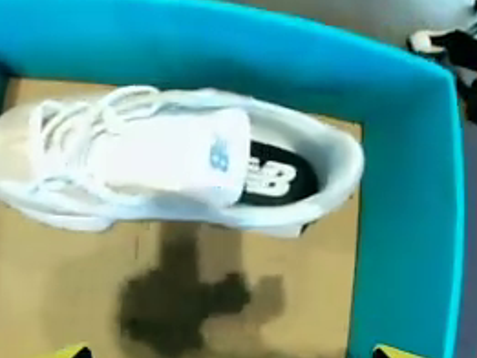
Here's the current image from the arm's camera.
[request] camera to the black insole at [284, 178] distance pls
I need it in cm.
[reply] 30.8 cm
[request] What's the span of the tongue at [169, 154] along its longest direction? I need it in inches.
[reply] 4.0 in
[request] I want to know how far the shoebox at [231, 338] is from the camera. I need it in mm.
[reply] 331 mm
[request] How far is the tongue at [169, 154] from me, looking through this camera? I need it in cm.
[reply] 23.5 cm
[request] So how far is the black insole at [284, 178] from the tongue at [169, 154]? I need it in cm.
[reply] 11.0 cm
